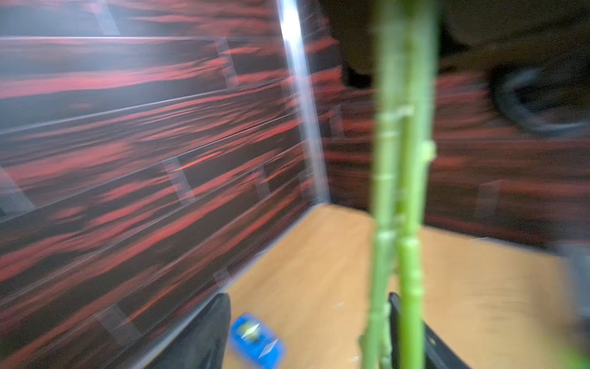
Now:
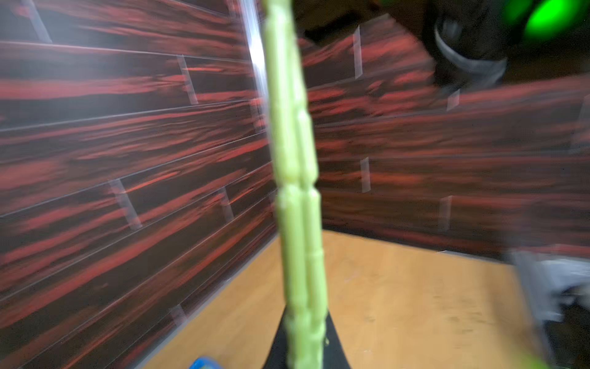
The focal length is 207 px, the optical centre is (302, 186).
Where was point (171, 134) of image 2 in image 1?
[214, 116]
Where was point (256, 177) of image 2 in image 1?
[288, 157]
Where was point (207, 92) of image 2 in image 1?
[245, 73]
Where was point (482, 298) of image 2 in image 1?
[522, 287]
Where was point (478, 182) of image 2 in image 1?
[530, 167]
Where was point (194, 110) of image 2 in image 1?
[233, 92]
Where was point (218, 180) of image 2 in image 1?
[255, 160]
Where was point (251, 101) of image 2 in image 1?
[283, 81]
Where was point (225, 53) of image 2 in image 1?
[259, 33]
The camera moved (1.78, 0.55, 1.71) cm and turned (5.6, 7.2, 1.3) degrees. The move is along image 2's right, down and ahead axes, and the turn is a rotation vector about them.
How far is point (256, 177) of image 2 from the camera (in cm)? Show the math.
Same point in image 1: (288, 157)
Lens distortion: small
Corrected for the turn = (288, 157) rotated by (-5.6, -7.2, -1.3) degrees = (261, 178)
Disparity in x = 261 - 256 = 5 px, too small to triangulate
Estimated depth ≈ 73.4 cm
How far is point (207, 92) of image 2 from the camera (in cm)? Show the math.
Same point in image 1: (245, 73)
Lens distortion: small, but non-square pixels can throw off triangulation
Estimated depth ≈ 56.0 cm
